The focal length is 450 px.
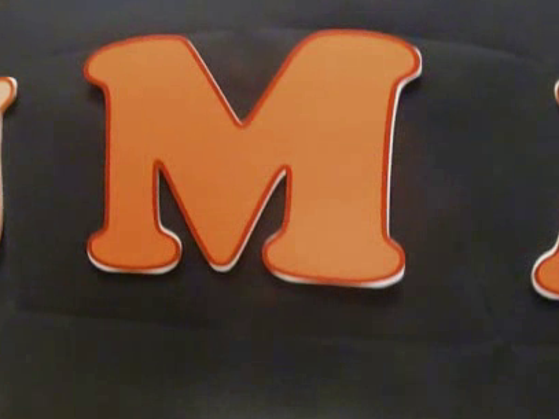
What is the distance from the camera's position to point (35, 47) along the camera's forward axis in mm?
503

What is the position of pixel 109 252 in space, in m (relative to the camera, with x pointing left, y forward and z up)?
(0.201, 0.492, -0.050)

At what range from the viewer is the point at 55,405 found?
52.9 centimetres

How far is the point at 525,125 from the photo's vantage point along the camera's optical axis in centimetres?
43.8

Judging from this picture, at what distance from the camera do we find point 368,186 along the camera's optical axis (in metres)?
0.453

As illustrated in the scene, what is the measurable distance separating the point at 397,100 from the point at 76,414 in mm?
630

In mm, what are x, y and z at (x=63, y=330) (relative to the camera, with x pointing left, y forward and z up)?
(289, 513, -167)

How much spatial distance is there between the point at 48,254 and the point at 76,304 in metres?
0.081

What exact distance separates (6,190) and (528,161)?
640 millimetres

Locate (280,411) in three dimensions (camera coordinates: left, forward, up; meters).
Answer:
(-0.002, 0.491, -0.282)

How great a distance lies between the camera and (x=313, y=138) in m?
0.455

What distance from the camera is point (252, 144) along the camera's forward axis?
1.513 feet

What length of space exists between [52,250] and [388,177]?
41.0 centimetres

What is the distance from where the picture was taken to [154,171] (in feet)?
1.567

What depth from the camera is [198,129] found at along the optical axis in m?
0.468

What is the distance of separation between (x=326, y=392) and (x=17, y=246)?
0.458 metres

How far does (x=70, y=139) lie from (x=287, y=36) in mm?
284

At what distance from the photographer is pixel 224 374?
1.620 feet
